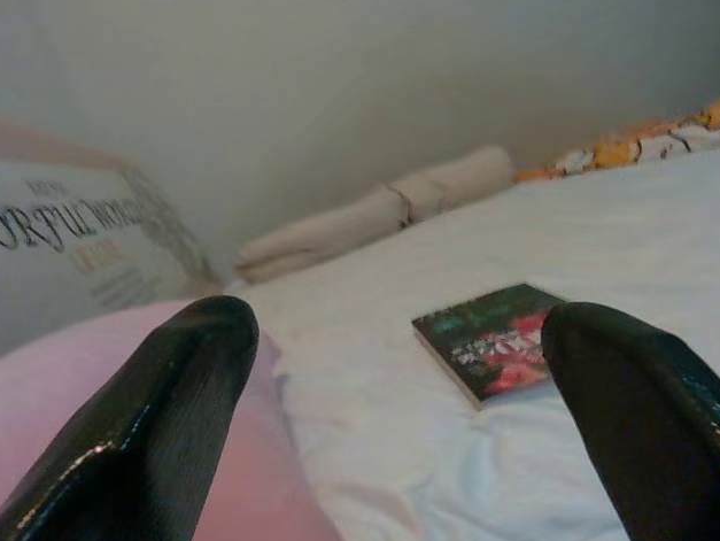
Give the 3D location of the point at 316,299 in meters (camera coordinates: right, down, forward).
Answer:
(-0.078, 0.052, 0.847)

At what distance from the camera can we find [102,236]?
0.842 meters

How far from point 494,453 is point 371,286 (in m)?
0.516

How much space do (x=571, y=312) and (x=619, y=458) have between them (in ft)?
0.097

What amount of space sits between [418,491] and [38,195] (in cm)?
71.3

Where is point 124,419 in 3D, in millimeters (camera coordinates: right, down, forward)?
(-30, 19, 60)

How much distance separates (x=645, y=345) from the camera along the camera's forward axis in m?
0.074

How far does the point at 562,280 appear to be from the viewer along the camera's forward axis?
54.9 cm

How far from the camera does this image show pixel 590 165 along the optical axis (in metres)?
1.167

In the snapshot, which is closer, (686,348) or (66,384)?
(686,348)

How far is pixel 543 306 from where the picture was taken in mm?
471

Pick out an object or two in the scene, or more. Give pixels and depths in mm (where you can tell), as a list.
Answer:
- book [498, 339]: 432 mm
- rolled beige cloth [378, 216]
- printed cushion [86, 242]: 769 mm

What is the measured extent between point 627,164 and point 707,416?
46.69 inches

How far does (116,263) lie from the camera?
2.743ft

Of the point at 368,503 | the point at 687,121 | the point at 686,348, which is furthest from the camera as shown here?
the point at 687,121

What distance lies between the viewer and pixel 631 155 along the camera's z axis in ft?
3.543

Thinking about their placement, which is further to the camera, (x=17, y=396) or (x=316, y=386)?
(x=316, y=386)

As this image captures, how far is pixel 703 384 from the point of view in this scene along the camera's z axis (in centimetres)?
6.4
